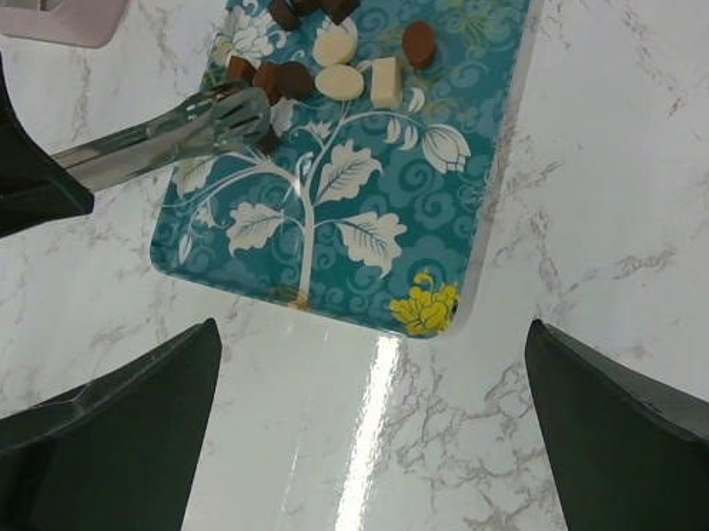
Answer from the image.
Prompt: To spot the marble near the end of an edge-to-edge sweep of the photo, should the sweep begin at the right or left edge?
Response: left

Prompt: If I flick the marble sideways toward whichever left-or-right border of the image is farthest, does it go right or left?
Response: left

